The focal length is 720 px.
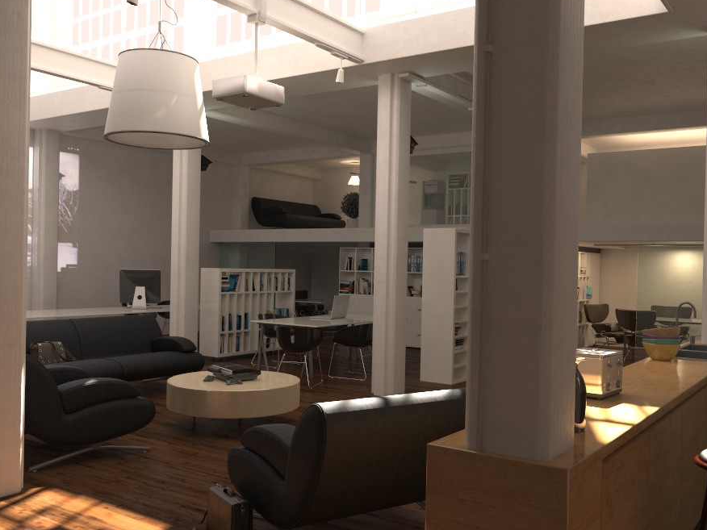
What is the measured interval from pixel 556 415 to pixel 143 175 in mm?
17596

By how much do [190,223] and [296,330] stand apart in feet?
12.2

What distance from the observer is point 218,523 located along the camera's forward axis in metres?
5.18

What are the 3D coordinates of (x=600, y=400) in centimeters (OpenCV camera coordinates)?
(160, 88, 461)

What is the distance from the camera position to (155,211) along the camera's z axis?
19596 millimetres

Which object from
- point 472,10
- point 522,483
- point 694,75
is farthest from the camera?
point 694,75

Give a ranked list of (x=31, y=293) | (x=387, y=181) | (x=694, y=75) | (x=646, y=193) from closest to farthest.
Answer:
1. (x=387, y=181)
2. (x=694, y=75)
3. (x=646, y=193)
4. (x=31, y=293)

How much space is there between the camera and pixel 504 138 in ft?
10.6

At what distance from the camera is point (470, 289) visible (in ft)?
11.0

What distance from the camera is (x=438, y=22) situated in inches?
387

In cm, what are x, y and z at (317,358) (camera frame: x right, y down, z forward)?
(-77, 202, 1542)

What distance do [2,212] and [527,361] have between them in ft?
15.5

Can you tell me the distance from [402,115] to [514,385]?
8451mm

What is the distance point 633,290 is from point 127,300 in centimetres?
1279

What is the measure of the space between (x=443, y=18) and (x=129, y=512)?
289 inches

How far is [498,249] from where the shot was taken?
324 centimetres

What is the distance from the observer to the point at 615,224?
14.4 metres

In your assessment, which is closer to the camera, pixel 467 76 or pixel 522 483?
pixel 522 483

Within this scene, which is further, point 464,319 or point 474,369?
point 464,319

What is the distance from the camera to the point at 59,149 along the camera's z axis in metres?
16.9

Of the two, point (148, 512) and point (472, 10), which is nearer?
point (148, 512)

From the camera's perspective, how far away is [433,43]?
32.3 ft

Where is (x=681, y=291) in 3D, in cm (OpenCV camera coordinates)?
(650, 53, 1407)
